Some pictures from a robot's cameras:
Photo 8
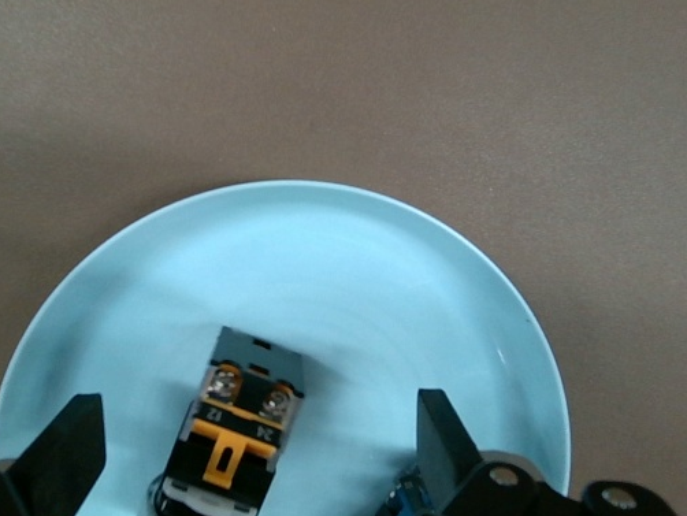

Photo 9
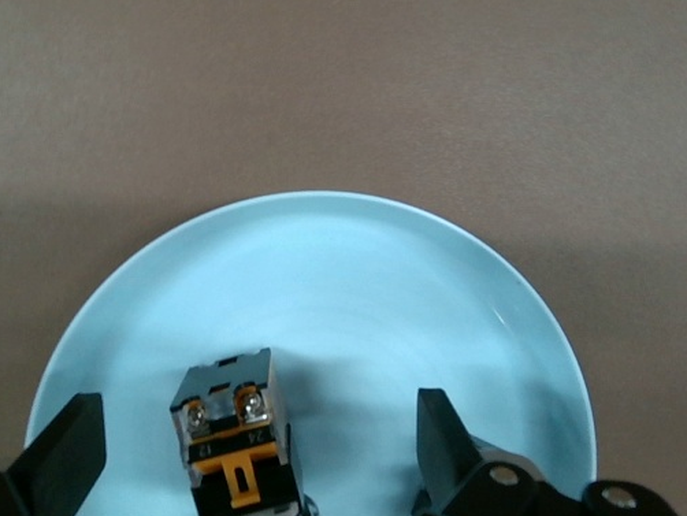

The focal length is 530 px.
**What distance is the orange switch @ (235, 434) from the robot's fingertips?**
1.4 centimetres.

